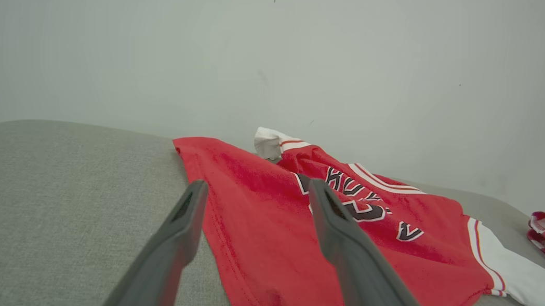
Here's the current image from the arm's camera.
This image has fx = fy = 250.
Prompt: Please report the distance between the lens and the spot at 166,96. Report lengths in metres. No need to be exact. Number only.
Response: 0.60

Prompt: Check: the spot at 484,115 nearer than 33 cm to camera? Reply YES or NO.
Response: NO

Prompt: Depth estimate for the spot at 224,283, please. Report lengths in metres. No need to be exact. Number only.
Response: 0.19

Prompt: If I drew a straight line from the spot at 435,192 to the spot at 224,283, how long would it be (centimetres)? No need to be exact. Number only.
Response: 46

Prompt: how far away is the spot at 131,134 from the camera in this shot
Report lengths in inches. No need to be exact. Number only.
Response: 14

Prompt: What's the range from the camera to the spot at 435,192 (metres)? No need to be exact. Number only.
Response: 0.49

